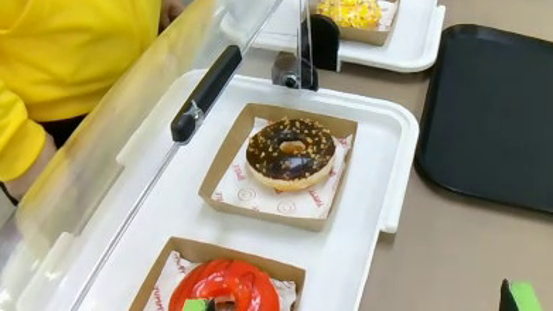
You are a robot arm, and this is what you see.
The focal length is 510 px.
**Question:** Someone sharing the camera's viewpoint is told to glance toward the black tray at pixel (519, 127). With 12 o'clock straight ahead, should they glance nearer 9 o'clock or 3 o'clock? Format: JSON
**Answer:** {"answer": "3 o'clock"}

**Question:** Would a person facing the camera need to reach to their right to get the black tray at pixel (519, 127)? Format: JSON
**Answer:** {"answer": "no"}

